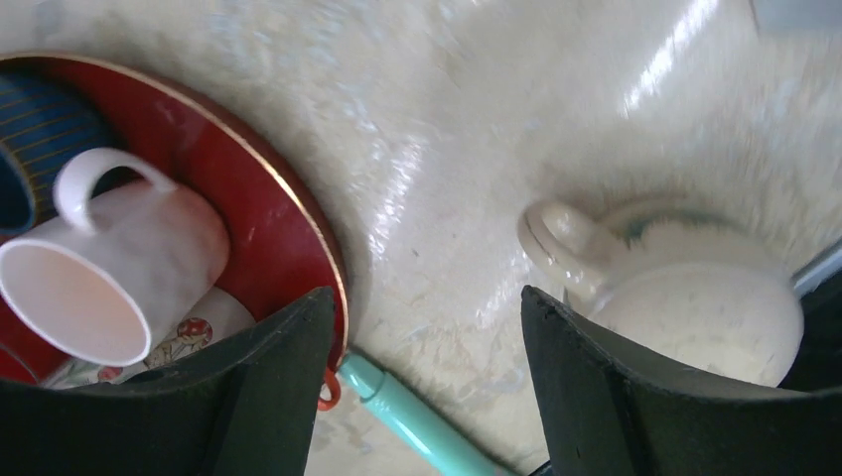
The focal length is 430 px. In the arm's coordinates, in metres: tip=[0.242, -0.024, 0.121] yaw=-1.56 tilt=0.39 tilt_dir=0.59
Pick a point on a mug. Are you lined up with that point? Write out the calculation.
Mug: pixel (112, 268)
Going straight down, the gripper lands at: (470, 194)
Gap right in the picture ≈ -0.165 m
Gap up in the picture ≈ -0.018 m
Picture right, in the arm's axes = (cos(yaw), sin(yaw)) = (cos(-1.56), sin(-1.56)) = (0.011, -1.000)
Picture up, in the arm's axes = (-sin(yaw), cos(yaw)) = (1.000, 0.011)
Move = gap right · picture right + gap up · picture up = -0.165 · (0.011, -1.000) + (-0.018) · (1.000, 0.011) = (-0.020, 0.165) m
Goal = tip + move = (0.242, -0.024) + (-0.020, 0.165) = (0.222, 0.141) m
Length of the move = √((-0.020)² + 0.165²) = 0.166 m
Lined up (within 0.02 m)? 0.166 ≥ 0.02, so no
